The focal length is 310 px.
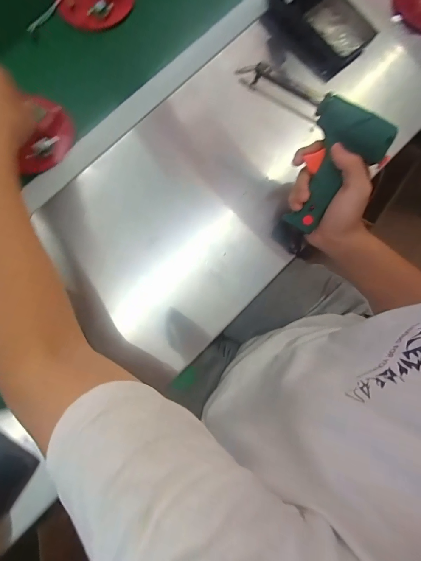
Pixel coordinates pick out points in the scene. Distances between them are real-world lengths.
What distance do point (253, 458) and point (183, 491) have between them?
123 millimetres

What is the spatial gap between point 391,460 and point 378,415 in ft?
0.15

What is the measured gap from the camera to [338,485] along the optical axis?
16.7 cm

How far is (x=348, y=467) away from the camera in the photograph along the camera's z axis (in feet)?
0.59

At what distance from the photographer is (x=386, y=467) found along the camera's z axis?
0.576 ft

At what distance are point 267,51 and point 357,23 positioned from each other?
130 millimetres

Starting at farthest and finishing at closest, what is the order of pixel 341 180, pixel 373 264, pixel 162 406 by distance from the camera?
pixel 373 264 > pixel 341 180 > pixel 162 406

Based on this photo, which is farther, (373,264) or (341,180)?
(373,264)

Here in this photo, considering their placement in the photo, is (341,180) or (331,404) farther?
(341,180)

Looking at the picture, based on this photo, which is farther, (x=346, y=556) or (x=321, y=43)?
(x=321, y=43)

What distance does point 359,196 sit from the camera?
388mm

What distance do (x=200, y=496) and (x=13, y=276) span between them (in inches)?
9.77

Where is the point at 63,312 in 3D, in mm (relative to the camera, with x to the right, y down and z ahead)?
(-147, 32, 281)

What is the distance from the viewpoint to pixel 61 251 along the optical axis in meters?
0.50

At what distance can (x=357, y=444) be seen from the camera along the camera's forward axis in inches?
7.93

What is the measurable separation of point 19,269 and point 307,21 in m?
0.55

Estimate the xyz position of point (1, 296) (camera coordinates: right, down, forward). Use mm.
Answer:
(-194, 15, 254)

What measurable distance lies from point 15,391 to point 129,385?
9.7 centimetres

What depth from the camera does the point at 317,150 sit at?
15.67 inches

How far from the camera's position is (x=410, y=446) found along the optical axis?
0.19m

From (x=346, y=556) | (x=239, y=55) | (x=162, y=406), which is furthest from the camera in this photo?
(x=239, y=55)

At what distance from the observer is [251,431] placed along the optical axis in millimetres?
301

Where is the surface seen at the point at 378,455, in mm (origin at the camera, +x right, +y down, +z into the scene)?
(87, 96, 186)
